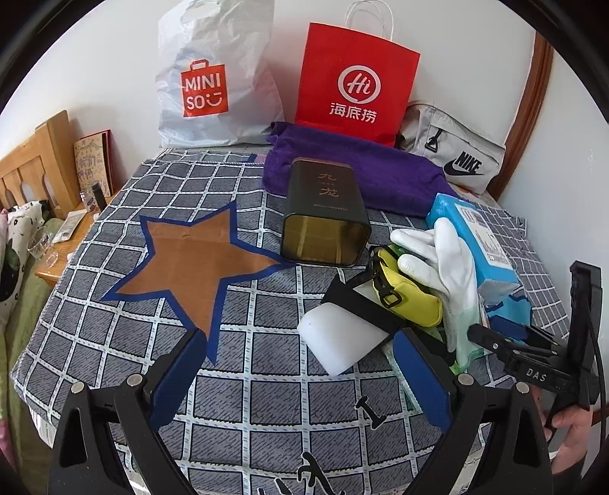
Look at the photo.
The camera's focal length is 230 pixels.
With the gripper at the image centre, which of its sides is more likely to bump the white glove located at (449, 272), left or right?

right

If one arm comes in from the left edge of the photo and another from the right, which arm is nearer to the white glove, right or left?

right

